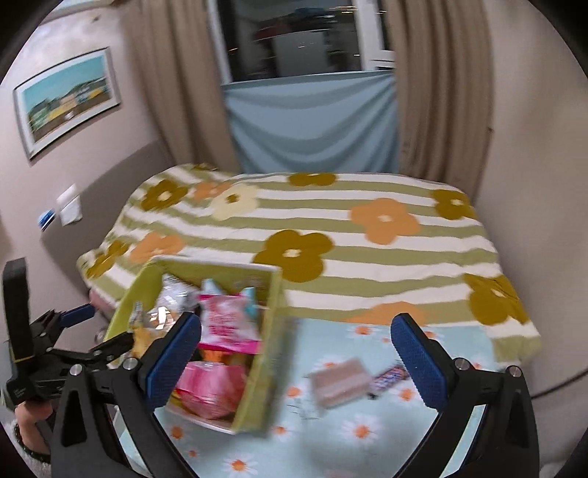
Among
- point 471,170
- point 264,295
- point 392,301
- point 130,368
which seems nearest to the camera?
point 130,368

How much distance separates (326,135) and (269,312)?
127.9 centimetres

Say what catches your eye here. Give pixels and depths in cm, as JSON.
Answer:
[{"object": "blue-and-white wrapper", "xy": [389, 377], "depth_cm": 29.3}]

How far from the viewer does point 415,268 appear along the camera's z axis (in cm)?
66.7

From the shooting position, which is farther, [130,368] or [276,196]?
[276,196]

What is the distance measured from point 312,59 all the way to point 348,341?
1.465 meters

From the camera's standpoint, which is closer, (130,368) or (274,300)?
(130,368)

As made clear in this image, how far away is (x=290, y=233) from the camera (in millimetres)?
878

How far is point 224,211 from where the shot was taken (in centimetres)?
105.0

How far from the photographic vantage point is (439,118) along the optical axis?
2.781ft

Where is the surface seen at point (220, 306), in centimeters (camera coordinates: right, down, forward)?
(-10.6, 8.0, 30.7)

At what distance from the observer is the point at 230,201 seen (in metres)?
1.094

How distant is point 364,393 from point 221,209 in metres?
0.999

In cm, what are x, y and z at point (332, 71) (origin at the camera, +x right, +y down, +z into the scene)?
(23.2, -107.3, 102.3)

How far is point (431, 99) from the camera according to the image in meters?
0.788

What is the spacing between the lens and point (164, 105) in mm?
1127

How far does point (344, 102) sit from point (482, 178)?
0.916 meters

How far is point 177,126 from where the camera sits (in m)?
1.250
